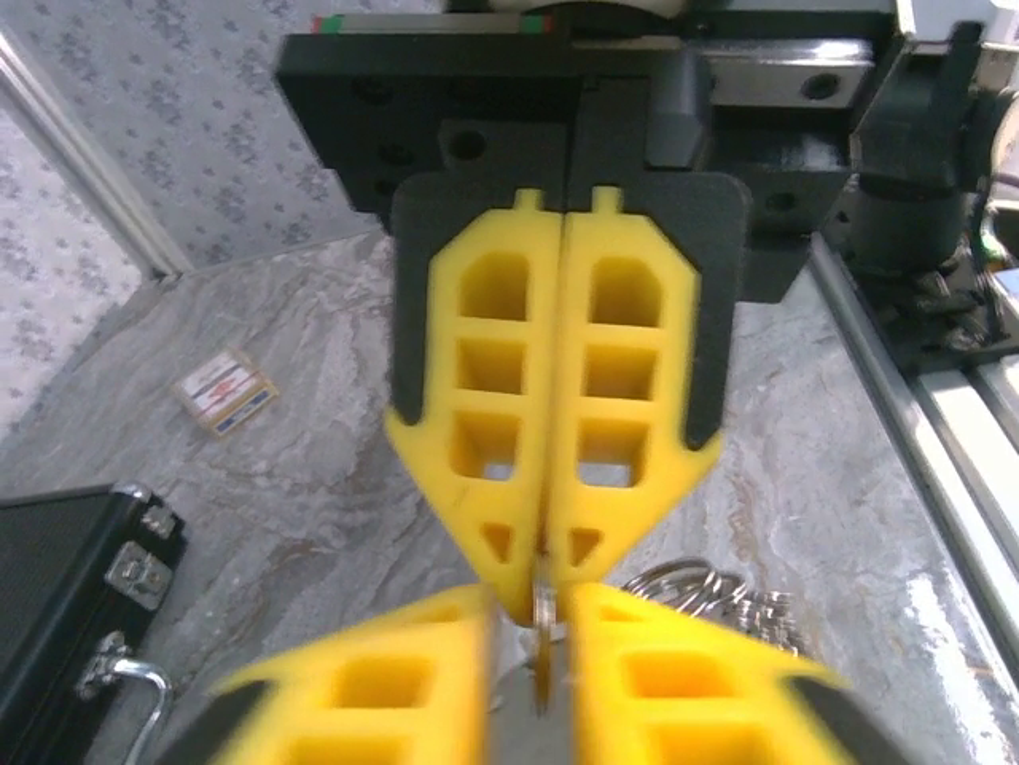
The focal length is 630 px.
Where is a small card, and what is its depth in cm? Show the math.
Position in the image: (225, 394)
Endpoints: (192, 415), (256, 368)
Apparent size = sqrt((256 - 192)**2 + (415 - 368)**2) = 79 px
Real size ~ 6.1 cm
Depth = focal length * real size / apparent size = 630 * 6.1 / 79 = 48.6 cm
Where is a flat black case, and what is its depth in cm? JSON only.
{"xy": [64, 612], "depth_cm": 32.6}
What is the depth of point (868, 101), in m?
0.105
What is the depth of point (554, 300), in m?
0.093
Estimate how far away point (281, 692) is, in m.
0.063
